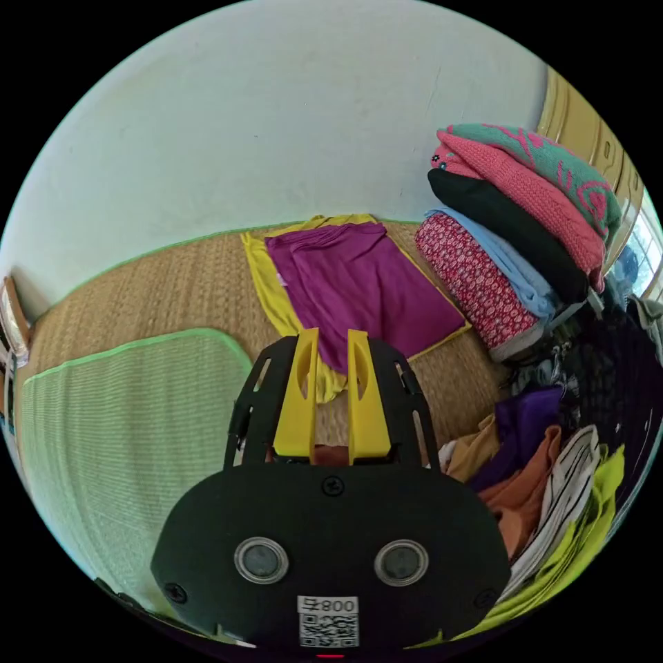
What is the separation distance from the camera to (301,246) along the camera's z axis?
499 mm

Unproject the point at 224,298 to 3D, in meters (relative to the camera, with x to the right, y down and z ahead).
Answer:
(-0.271, -0.094, 0.425)

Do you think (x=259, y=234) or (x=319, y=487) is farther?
(x=259, y=234)

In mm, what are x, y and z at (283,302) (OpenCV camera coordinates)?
(-116, -79, 423)

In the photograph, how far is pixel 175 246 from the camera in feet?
1.653

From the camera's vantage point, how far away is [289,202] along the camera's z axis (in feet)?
1.749

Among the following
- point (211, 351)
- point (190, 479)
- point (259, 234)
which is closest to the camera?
point (190, 479)

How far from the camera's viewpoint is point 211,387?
32.6 cm

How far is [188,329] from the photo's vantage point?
373 mm

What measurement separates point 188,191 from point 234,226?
204 mm

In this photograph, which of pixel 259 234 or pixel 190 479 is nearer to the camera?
pixel 190 479

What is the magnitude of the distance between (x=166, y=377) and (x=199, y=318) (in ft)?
0.510

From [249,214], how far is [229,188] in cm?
11.3

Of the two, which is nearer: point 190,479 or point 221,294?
point 190,479

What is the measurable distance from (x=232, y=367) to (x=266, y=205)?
515 millimetres

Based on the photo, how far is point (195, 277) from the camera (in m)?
0.447

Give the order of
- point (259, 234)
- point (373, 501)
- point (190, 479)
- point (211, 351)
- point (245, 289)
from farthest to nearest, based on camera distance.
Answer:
point (259, 234) → point (245, 289) → point (211, 351) → point (190, 479) → point (373, 501)

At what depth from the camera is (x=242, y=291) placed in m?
0.444

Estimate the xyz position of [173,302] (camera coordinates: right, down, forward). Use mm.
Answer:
(-423, -92, 401)

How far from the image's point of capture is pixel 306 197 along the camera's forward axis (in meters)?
0.532

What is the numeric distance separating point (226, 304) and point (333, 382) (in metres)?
0.312

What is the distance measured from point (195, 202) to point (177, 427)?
0.623m

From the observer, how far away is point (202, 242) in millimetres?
525
